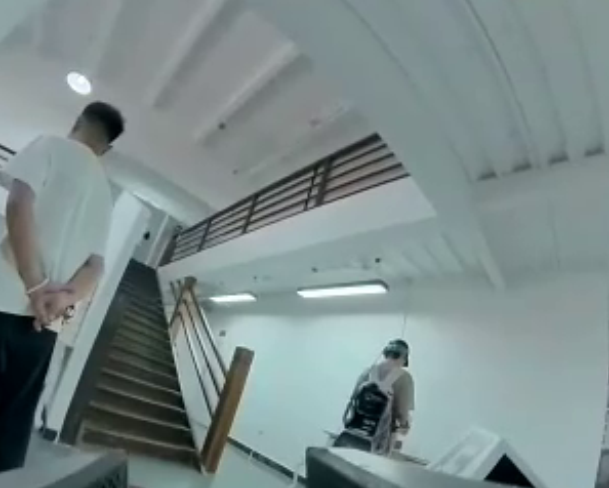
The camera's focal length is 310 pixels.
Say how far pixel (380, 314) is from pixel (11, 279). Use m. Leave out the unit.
3.58

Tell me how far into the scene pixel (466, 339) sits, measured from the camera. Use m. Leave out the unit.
2.88

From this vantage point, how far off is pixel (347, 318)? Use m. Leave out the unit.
3.93

